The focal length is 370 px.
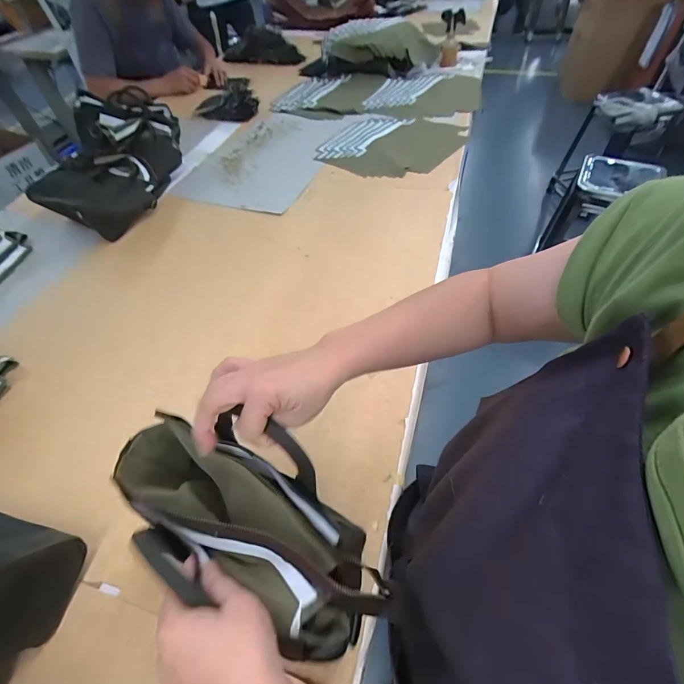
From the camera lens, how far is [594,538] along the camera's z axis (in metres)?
0.162

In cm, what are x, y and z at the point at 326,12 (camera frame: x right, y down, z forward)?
(-7.4, -156.4, 177.2)

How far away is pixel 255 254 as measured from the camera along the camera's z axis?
2.868 ft

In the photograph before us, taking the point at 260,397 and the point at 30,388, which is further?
the point at 30,388

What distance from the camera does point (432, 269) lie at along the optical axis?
0.824 meters

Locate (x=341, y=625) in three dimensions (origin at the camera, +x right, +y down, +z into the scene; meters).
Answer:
(-0.001, 0.231, 0.304)

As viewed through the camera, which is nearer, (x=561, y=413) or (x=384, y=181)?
(x=561, y=413)

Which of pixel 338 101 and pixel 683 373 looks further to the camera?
pixel 338 101

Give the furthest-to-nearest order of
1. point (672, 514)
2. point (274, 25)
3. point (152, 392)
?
point (274, 25)
point (152, 392)
point (672, 514)

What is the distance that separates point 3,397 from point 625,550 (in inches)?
34.60

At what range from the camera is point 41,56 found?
191.4 centimetres

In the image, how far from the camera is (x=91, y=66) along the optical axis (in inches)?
54.13

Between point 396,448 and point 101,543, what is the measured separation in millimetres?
435

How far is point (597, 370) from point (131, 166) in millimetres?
1147

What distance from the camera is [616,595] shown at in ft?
0.485

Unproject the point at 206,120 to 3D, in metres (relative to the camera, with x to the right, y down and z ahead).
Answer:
(-0.478, -0.783, 1.322)

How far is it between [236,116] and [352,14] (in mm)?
1073

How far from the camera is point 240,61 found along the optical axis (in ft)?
5.039

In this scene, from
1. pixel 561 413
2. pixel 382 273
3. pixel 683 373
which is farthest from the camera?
pixel 382 273

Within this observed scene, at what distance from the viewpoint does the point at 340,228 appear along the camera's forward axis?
88.0 centimetres

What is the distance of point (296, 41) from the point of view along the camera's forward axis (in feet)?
5.500

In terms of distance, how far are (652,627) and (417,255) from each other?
2.552 ft

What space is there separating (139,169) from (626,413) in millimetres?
1155
